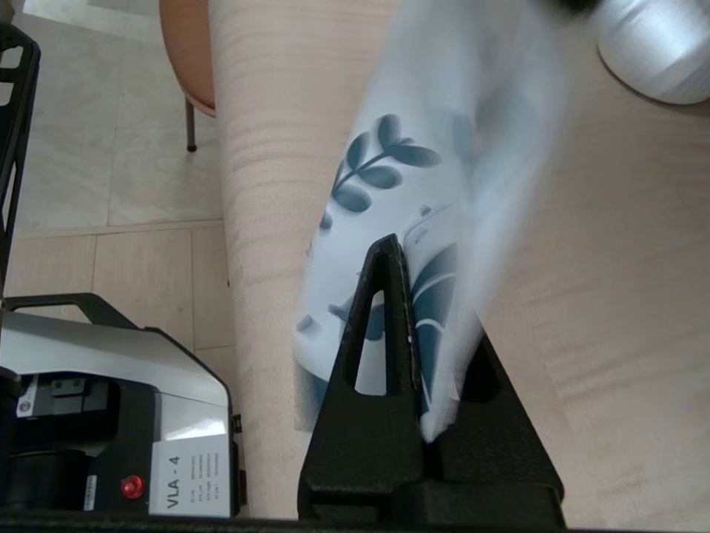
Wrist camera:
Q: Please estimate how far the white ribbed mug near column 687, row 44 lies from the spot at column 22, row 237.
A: It comes to 49 inches.
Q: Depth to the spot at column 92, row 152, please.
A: I'd estimate 48 inches.
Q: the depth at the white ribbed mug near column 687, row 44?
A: It's 11 inches away.
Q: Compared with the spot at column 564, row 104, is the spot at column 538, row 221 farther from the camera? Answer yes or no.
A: No
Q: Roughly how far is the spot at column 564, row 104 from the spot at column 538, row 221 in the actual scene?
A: Close to 4 inches.
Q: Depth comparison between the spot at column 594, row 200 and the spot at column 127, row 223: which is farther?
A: It's the spot at column 127, row 223.
